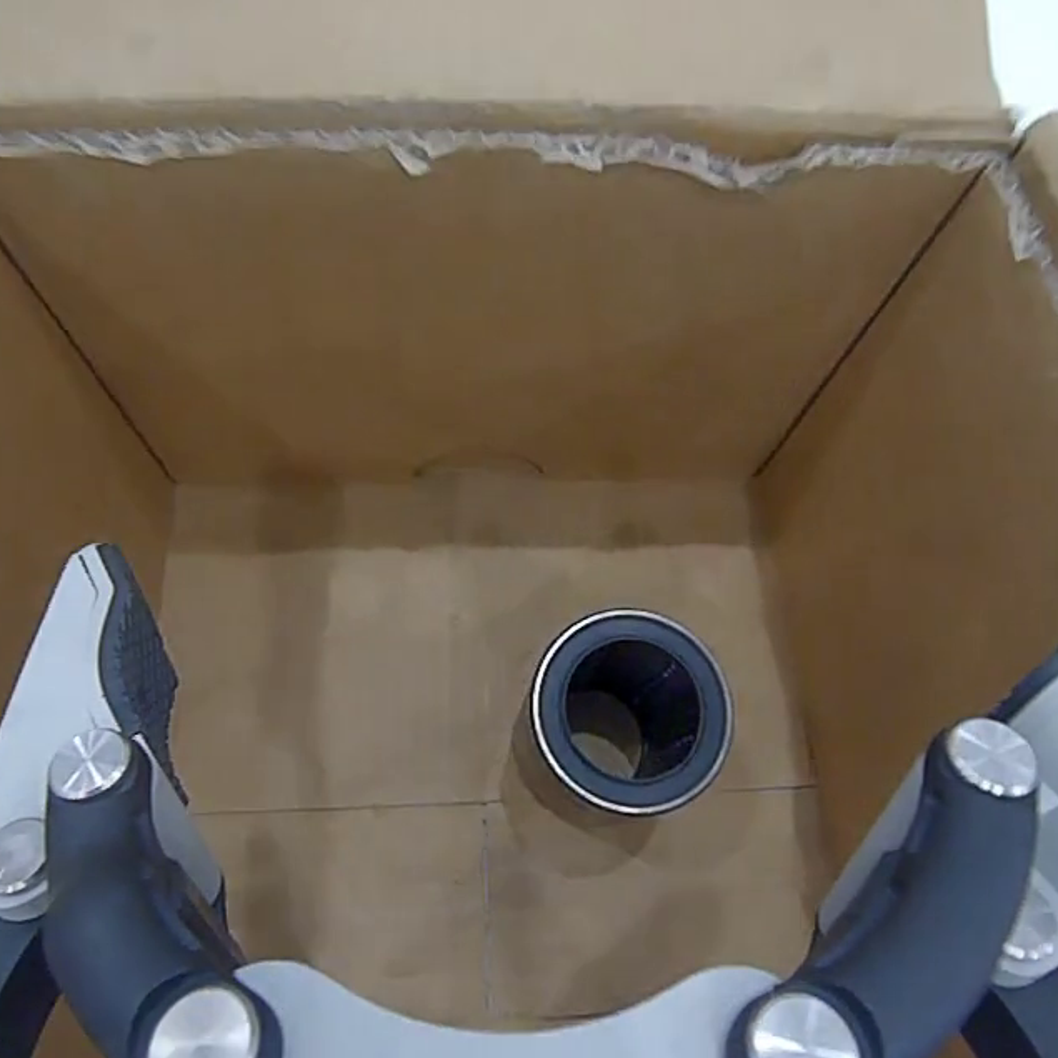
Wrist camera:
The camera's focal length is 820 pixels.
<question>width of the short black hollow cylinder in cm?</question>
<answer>5.2 cm.</answer>
